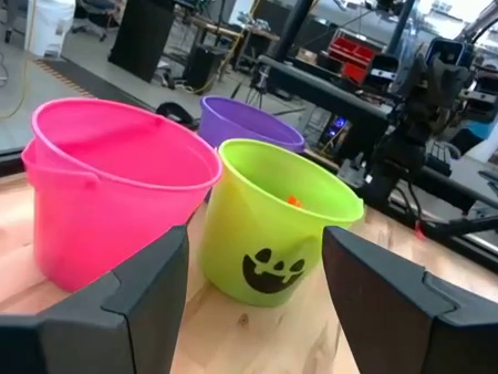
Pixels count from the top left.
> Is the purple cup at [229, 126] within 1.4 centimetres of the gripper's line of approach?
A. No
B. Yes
A
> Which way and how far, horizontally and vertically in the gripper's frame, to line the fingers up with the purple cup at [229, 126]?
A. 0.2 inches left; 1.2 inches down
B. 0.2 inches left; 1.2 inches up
A
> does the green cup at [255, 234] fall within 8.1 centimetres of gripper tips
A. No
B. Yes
A
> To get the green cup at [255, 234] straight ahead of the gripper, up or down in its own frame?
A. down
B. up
A
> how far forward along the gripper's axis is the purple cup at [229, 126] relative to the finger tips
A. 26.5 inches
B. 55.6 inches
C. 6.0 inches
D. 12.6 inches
D
